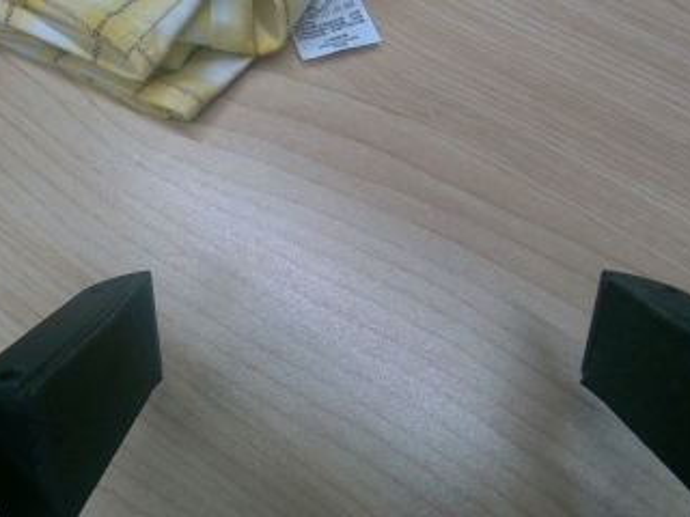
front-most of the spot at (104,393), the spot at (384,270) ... the spot at (104,393)
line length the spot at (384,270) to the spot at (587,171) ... 6.2 centimetres
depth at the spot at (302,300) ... 11.3 centimetres
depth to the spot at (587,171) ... 12.7 centimetres
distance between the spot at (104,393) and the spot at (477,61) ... 13.2 centimetres
